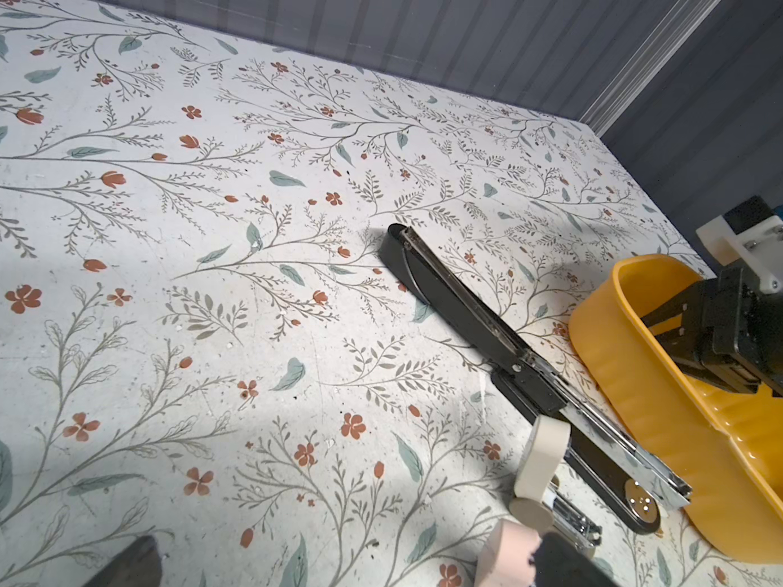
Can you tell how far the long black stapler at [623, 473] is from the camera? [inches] Looking through the camera, the long black stapler at [623, 473] is about 11.3 inches away.
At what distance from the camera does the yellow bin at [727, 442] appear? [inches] Relative to the camera, the yellow bin at [727, 442] sits at a depth of 10.2 inches.
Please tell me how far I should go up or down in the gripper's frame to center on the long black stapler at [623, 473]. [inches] In the tool frame, the vertical correction needed to align with the long black stapler at [623, 473] is 4.9 inches down.
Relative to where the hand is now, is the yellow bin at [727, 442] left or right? With the gripper as reference, the yellow bin at [727, 442] sits to the right.
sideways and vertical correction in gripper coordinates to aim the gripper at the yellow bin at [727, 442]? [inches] The sideways and vertical offset from the gripper's axis to the yellow bin at [727, 442] is 10.4 inches right and 3.5 inches down.
